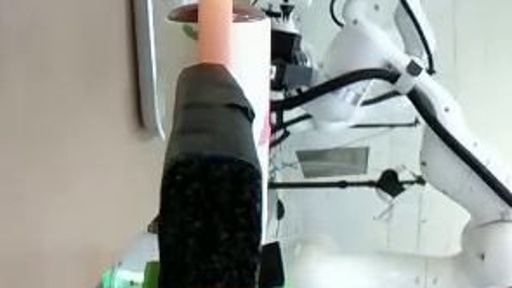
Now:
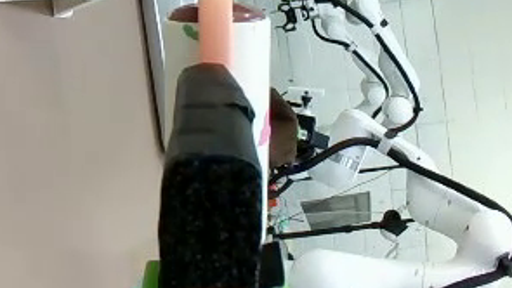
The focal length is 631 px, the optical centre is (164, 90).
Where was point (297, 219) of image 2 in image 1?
[291, 166]
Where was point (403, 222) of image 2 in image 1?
[401, 184]
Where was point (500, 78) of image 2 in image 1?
out of view
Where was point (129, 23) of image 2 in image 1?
out of view
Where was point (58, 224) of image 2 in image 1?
out of view
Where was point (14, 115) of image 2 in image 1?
out of view
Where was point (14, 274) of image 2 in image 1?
out of view
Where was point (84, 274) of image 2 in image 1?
out of view
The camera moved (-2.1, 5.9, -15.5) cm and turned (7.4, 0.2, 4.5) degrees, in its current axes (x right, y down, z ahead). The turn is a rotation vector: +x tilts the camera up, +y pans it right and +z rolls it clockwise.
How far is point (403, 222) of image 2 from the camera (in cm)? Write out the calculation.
Same point in image 1: (401, 184)
Lens distortion: too large to triangulate
Depth by eye ≈ 262.6 cm
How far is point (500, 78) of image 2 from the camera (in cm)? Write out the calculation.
Same point in image 1: out of view, so can't triangulate
Depth by eye ≈ 354.8 cm
